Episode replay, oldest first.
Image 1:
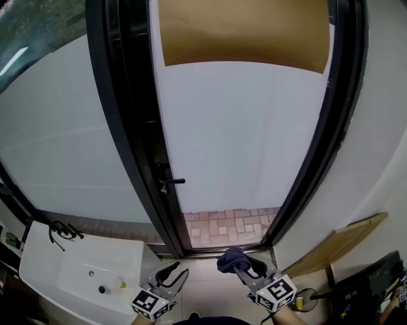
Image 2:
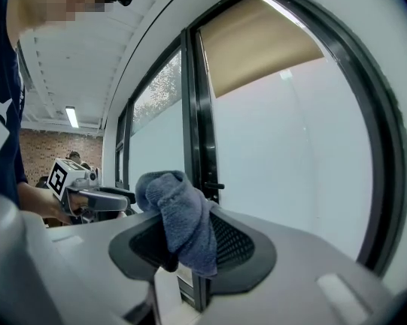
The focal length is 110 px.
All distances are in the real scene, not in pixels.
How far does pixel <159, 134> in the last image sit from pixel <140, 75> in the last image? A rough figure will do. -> Roughly 116 centimetres.
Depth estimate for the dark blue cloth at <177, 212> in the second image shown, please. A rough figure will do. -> 8 centimetres or so.
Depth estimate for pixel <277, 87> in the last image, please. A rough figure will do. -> I'd say 39 centimetres.
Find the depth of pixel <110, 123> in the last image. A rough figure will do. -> About 219 centimetres.
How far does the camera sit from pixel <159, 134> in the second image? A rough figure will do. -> Approximately 102 centimetres.
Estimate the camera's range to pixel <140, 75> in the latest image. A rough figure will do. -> That's 125 centimetres.
